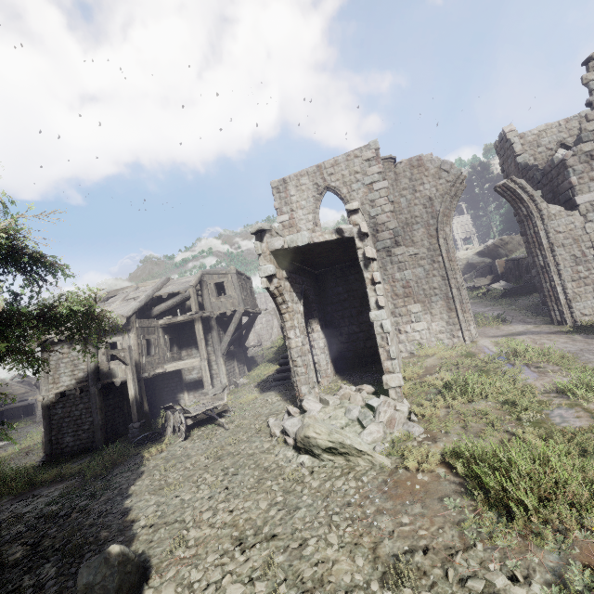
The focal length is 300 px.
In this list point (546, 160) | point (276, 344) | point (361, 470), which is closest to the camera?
point (361, 470)

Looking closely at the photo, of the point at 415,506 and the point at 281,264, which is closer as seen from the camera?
the point at 415,506

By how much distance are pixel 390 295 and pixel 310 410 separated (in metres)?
7.89

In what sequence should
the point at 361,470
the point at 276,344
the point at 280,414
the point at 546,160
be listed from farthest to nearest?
the point at 276,344, the point at 546,160, the point at 280,414, the point at 361,470

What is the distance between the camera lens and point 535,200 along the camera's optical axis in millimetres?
12836

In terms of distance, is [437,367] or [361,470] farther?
[437,367]

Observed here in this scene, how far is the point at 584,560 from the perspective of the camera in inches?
139

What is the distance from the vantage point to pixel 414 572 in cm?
375

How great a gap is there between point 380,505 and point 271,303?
5632cm

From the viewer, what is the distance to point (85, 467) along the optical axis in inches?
420

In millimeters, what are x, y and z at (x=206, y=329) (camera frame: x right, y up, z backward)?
(-6108, -2161, -20047)

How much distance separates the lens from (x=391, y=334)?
1079cm

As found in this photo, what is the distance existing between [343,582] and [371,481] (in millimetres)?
2075

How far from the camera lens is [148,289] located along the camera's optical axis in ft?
63.1

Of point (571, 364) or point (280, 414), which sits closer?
point (571, 364)

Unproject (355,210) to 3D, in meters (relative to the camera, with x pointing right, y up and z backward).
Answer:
(2.00, 2.99, -10.23)

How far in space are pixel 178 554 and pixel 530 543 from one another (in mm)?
5484

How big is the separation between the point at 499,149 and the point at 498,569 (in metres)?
21.5

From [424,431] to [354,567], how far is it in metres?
3.88

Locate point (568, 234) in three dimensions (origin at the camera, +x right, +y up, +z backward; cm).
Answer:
(1151, 266, -1259)

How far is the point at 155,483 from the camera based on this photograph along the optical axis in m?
8.37

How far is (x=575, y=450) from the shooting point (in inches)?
207

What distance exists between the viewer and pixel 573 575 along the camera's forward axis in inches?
132
